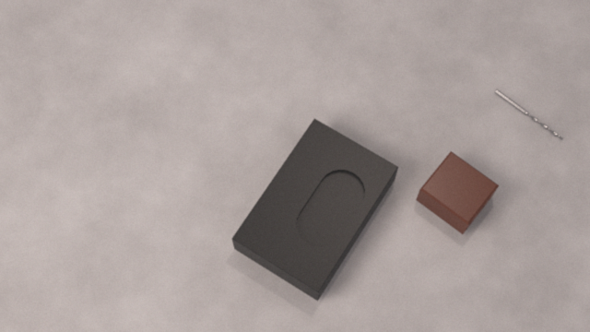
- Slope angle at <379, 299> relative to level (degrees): 0 degrees
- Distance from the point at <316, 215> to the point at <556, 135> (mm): 193mm
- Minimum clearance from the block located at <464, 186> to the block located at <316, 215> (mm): 21mm
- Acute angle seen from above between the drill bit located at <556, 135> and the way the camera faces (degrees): 48 degrees
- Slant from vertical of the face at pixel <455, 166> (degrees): 90 degrees
